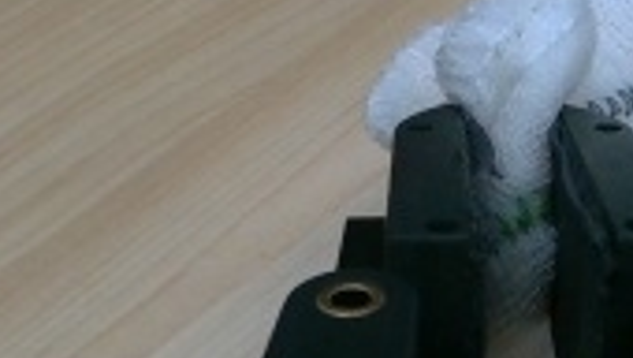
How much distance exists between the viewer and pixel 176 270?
20.6 cm

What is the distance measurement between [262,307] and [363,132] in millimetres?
56

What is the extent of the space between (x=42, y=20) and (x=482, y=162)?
0.206 m

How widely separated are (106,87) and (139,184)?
0.126ft

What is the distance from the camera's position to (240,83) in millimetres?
239

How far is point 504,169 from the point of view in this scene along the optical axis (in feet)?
0.304

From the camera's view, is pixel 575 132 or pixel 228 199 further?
pixel 228 199

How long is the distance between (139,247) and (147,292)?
0.013m

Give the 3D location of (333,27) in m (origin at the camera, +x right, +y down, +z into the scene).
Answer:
(0.006, -0.045, 0.245)

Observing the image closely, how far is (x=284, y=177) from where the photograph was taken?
21.7 centimetres

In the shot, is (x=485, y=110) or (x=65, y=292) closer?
(x=485, y=110)

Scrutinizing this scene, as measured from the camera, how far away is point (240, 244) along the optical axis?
8.18 inches

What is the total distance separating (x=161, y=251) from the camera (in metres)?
0.210

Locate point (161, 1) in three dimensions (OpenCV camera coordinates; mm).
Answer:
(-47, -55, 264)

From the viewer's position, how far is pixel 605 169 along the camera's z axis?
0.267 feet

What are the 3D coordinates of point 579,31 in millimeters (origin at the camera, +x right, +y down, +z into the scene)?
(32, -18, 94)

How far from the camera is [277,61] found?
24.2cm

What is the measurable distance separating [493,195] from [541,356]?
21mm

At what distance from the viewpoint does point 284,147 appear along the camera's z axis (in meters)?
0.223

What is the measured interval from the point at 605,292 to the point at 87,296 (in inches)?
6.20
